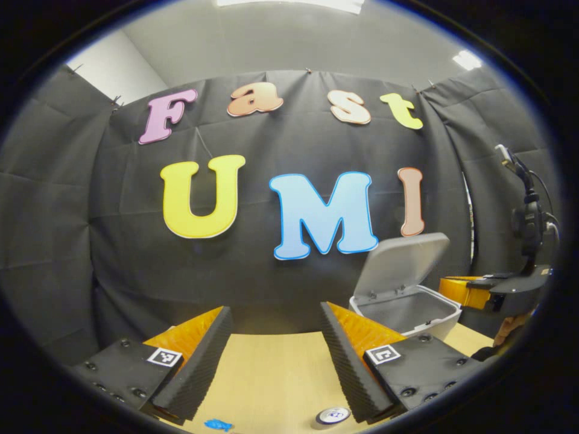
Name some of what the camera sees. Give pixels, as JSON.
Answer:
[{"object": "light wooden table", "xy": [274, 374]}, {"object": "pop can", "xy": [333, 415]}, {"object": "small blue scrap", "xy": [218, 425]}, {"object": "black cloth wall", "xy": [69, 229]}, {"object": "white bin", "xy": [406, 310]}]

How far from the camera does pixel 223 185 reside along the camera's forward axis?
2.116 ft

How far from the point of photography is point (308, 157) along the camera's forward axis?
667mm

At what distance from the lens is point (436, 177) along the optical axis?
0.688 metres

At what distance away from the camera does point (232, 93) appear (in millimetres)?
671

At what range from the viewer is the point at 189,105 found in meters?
0.658

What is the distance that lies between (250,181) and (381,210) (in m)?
0.491

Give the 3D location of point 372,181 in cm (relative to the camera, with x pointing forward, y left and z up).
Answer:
(66.5, -31.1, 15.3)

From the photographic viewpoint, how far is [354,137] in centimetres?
67.5

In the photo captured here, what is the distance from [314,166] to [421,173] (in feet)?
1.603

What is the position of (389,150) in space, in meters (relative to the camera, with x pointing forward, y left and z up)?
(0.672, -0.414, 0.306)

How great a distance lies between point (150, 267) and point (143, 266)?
4.1cm

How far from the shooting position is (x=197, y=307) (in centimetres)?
60.8

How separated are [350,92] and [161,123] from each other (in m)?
0.866

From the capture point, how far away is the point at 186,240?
0.624 meters
